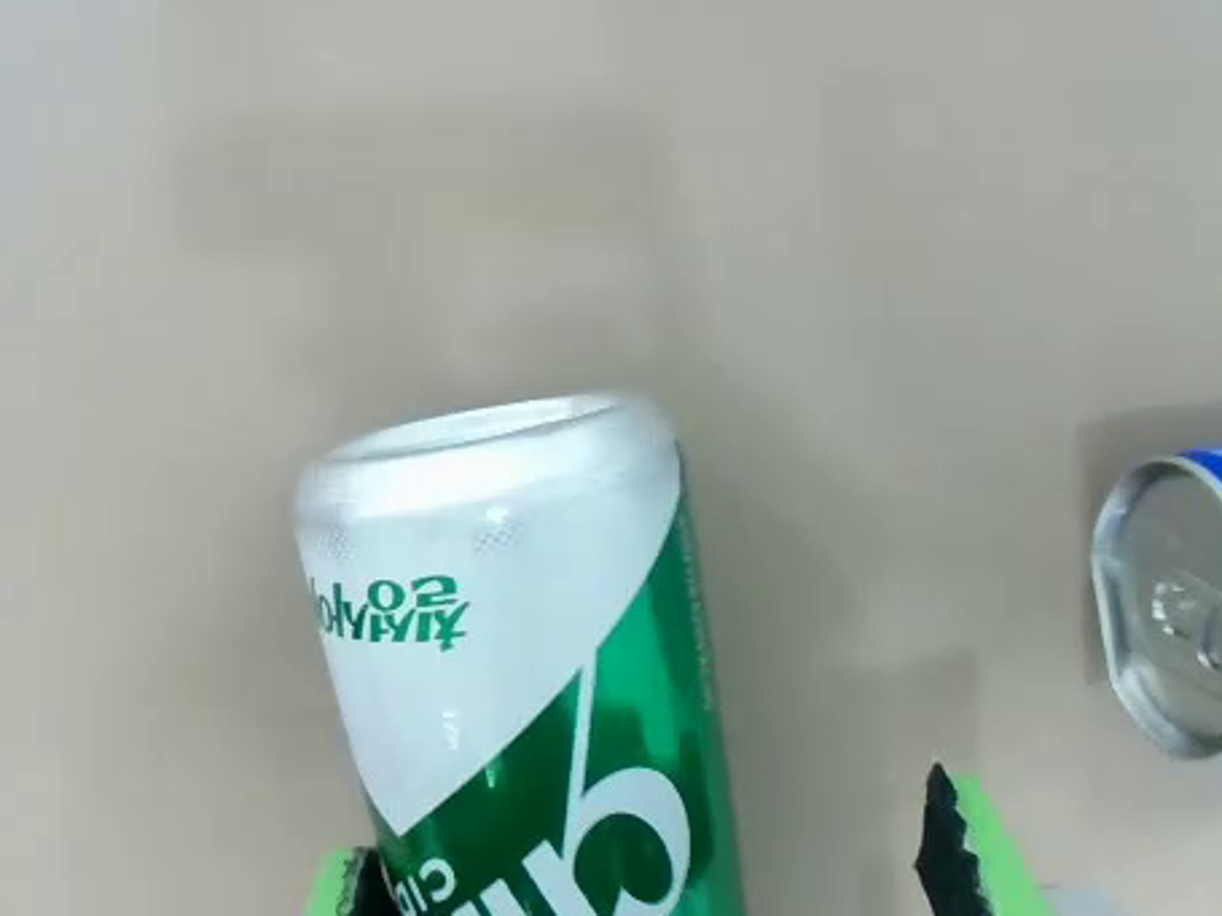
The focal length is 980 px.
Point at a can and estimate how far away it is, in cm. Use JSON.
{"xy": [495, 552], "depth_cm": 10.5}
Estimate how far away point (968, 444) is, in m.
0.160
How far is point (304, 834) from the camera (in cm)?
16.7
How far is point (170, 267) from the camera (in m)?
0.141
